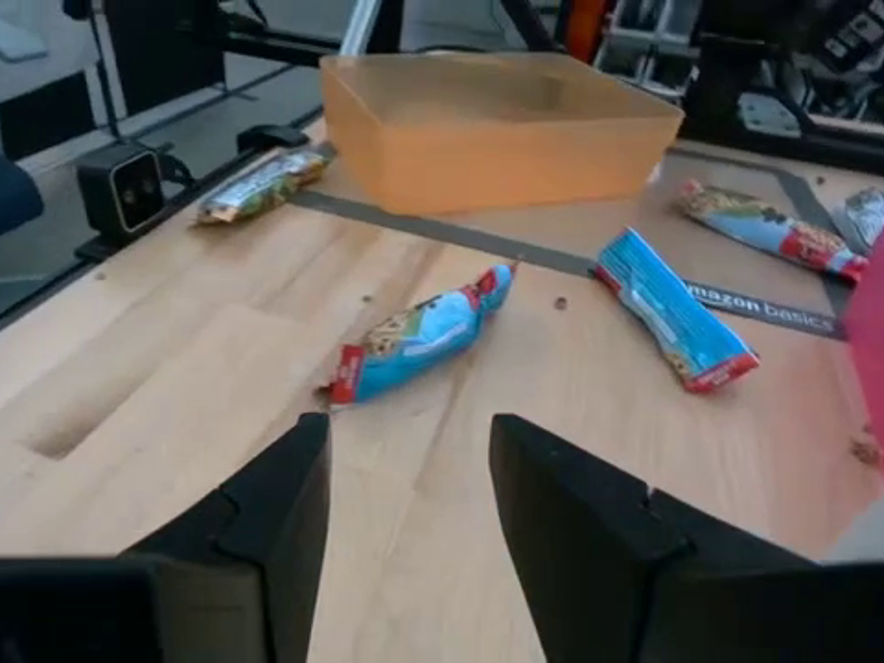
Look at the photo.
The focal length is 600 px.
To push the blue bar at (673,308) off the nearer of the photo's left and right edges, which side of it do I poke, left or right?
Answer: left
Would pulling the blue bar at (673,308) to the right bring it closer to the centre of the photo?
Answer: no
